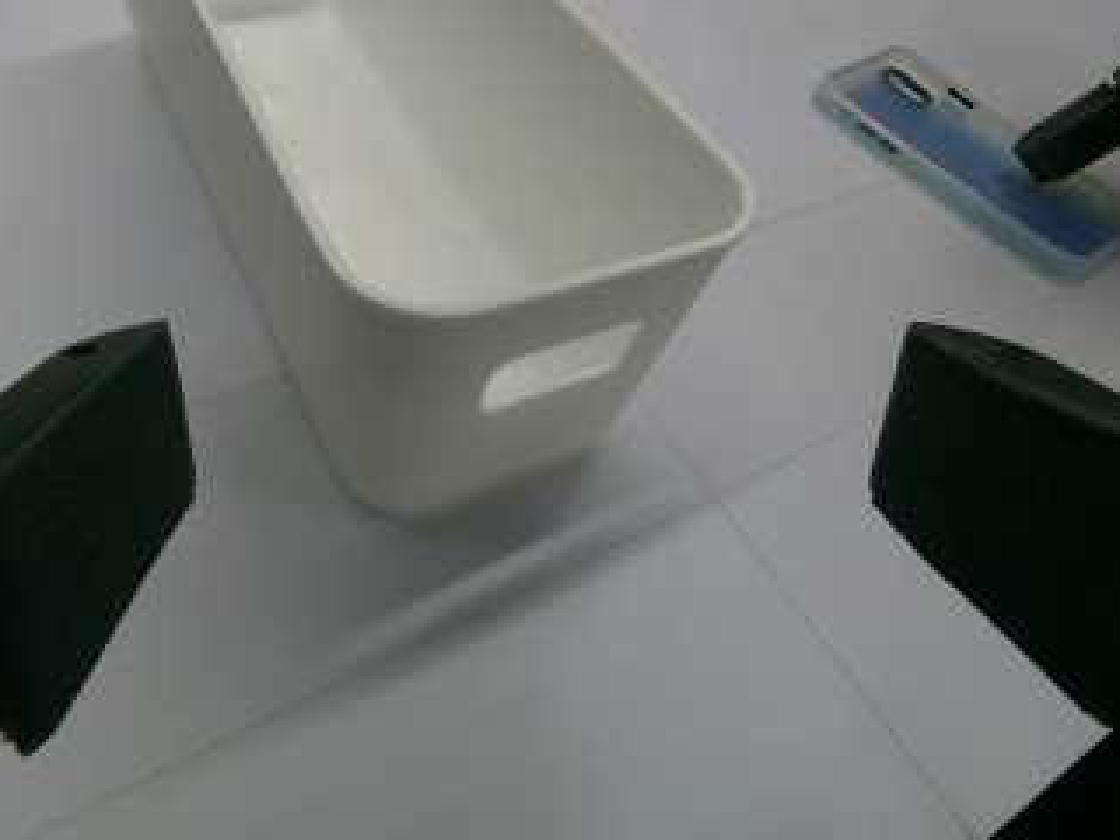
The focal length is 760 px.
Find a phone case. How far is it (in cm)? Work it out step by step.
Position in the image: (901, 110)
Edges: (845, 67), (1110, 256)
Size in pixels = sqrt((1110 - 845)^2 + (256 - 67)^2) = 325 px
Real size ≈ 15.4 cm
Depth = focal length * real size / size in pixels = 760 * 15.4 / 325 = 36.0 cm
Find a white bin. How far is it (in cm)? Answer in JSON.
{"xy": [484, 211], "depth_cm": 27.5}
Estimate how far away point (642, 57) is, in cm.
37.4
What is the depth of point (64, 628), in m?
0.068
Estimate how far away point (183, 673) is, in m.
0.180
